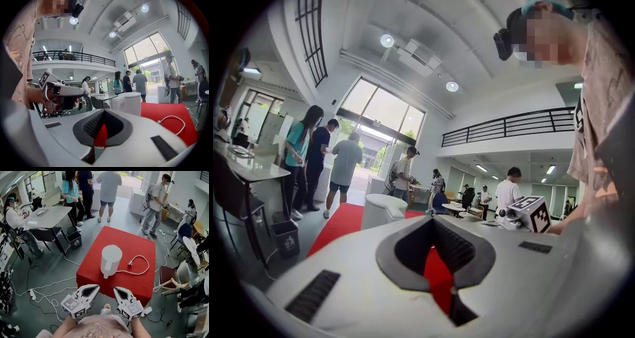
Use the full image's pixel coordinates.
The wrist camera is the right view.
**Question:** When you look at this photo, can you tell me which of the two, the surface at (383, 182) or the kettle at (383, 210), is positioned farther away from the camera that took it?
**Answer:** The surface at (383, 182)

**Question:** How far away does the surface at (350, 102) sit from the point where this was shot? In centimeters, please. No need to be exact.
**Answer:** 254 cm

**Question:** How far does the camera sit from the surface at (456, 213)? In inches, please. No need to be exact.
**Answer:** 72 in

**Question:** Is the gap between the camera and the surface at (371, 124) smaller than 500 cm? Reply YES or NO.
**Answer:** YES

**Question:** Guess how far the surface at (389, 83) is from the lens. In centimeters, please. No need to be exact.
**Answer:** 296 cm

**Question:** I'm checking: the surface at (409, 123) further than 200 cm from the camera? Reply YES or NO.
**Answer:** YES

